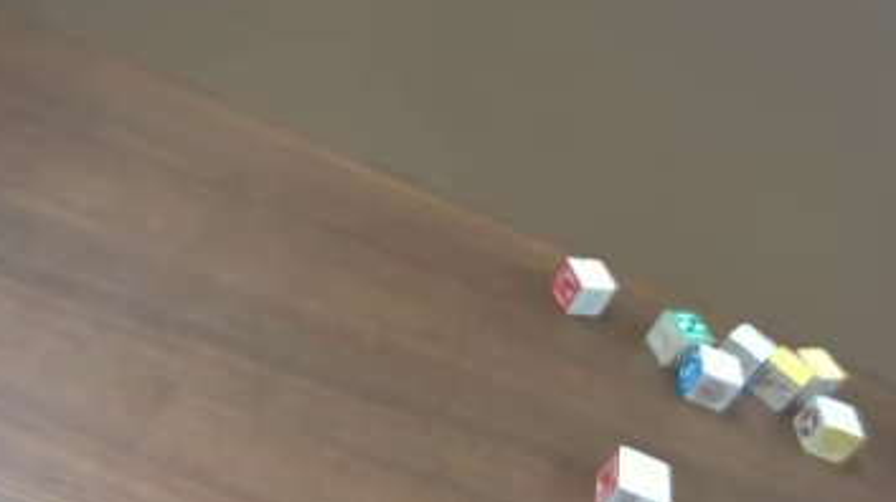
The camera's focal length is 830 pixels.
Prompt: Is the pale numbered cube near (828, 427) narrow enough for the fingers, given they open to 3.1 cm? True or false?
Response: false

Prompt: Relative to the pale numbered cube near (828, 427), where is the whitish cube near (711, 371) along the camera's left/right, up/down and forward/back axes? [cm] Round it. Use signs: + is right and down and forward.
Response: -8, -4, 0

